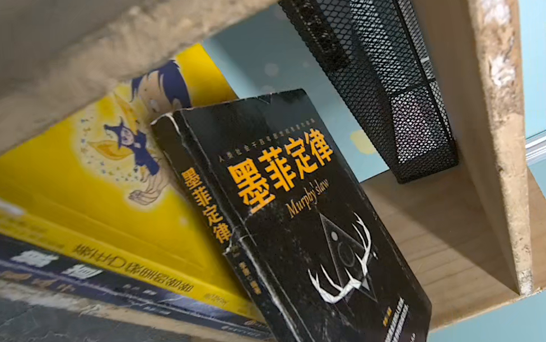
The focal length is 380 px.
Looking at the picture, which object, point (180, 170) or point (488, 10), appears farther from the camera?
point (180, 170)

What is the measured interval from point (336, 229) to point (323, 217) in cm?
1.4

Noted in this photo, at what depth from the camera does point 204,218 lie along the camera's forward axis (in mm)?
209

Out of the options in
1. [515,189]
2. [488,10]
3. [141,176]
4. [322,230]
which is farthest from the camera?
[322,230]

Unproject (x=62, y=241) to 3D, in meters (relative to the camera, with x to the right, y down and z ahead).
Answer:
(-0.075, 0.025, 0.170)

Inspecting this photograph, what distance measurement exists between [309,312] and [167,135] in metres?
0.114

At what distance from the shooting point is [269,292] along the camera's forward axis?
202 millimetres

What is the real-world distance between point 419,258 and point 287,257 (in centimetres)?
25.4

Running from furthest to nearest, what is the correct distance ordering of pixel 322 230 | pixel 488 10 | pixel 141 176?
pixel 322 230, pixel 141 176, pixel 488 10

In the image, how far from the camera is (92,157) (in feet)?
0.608

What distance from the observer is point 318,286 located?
0.224m

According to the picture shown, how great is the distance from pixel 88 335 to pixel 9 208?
34.2 centimetres

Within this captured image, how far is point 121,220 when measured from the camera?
186 millimetres

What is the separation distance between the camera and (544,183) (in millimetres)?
639

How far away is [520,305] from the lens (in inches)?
22.62

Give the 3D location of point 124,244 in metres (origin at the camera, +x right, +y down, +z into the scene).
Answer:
(-0.058, 0.029, 0.181)

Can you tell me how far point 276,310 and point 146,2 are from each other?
0.151 meters

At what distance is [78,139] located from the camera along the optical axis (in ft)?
0.601

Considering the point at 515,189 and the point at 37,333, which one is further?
the point at 37,333

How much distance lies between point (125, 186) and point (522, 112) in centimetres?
17.4

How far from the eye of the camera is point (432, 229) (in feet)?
1.362

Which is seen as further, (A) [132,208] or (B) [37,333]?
(B) [37,333]

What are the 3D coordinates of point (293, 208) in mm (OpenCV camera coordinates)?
(15, 22, 241)
